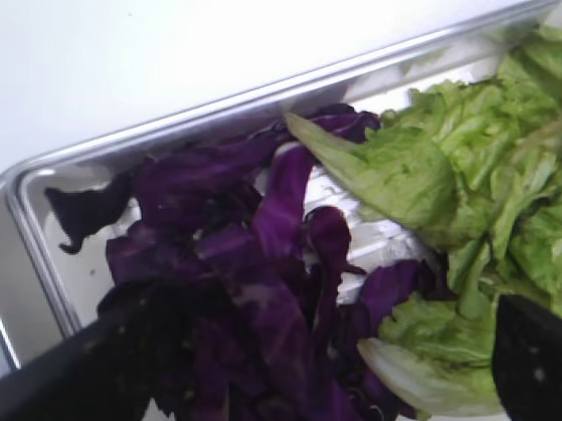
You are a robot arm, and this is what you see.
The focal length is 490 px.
1. Robot, how far up or down in your own frame do you need to shift to line up with the frilly lettuce at pixel (504, 210)?
Relative to where the jaws point in the wrist view, the frilly lettuce at pixel (504, 210) is 0.013 m up.
2. If the hand keeps moving straight where it points, how far until the fingertips are level with the frilly lettuce at pixel (504, 210)?
Depth-wise, along the approach, the frilly lettuce at pixel (504, 210) lies in front of the fingers by 0.050 m.
3. Determine if the end effector, advanced 0.06 m along its pointing direction, would still be short of the dark purple cabbage at pixel (251, 331).
no
4. Does the ray from the fingers go within 0.01 m of the dark purple cabbage at pixel (251, 331)?
no
5. The frilly lettuce at pixel (504, 210) sideways from the fingers: how far?
Lining my fingers up with the frilly lettuce at pixel (504, 210) takes a sideways move of 0.059 m right.
